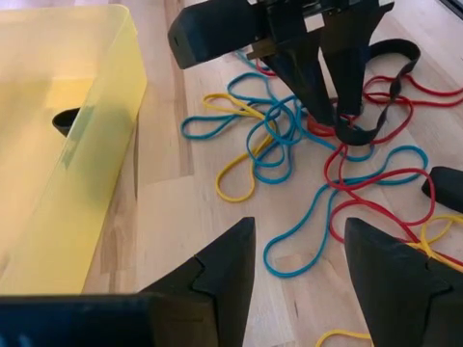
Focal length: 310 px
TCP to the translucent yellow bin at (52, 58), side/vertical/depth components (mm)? left: 226 mm, up: 61 mm, forward: 225 mm
